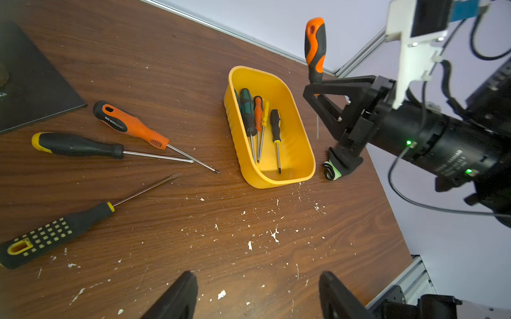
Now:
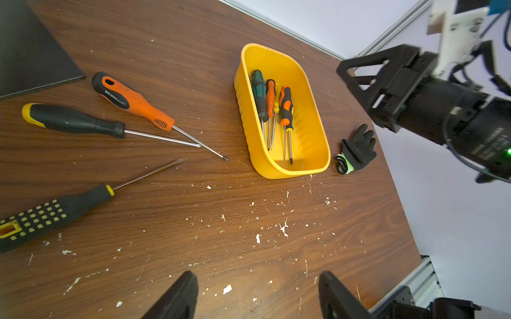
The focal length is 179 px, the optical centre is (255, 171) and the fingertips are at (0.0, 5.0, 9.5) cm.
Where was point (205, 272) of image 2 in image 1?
[200, 278]
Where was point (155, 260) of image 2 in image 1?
[153, 270]
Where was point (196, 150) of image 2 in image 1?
[189, 166]
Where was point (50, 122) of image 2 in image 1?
[57, 148]
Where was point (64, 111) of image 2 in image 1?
[69, 137]
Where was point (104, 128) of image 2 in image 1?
[104, 151]
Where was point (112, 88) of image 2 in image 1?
[111, 115]
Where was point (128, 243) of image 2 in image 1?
[128, 254]
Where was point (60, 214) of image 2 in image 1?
[66, 231]
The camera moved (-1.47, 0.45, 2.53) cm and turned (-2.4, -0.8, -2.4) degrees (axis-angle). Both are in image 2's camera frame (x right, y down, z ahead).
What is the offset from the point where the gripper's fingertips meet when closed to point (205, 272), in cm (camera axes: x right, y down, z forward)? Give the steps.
In image 1: (200, 278)
Lens distortion: small
Without the rotation = (200, 278) rotated by (2.4, 0.8, 2.4) degrees = (200, 265)
Disparity in y = 265 - 272 = -7 px, too small to triangulate
Depth ~ 24.8 cm
Right of the camera ~ -6.9 cm
Down from the camera ~ 12.9 cm
Offset = (right, down, depth) - fingertips = (-6.9, 12.9, 24.8) - (0.0, 5.0, 9.5) = (-6.9, 7.9, 15.3) cm
Would the fingertips close on that exact spot? no
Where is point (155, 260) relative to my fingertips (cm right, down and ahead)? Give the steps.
In image 1: (153, 270)
Lens distortion: small
Without the rotation = (153, 270) rotated by (2.4, 0.8, 2.4) degrees = (155, 256)
Disparity in y = 256 - 260 = -4 px, too small to triangulate
Depth ~ 22.2 cm
Right of the camera ~ -12.5 cm
Down from the camera ~ 10.2 cm
Offset = (right, down, depth) - fingertips = (-12.5, 10.2, 22.2) - (0.0, 5.0, 9.5) = (-12.5, 5.2, 12.7) cm
Would the fingertips close on that exact spot? no
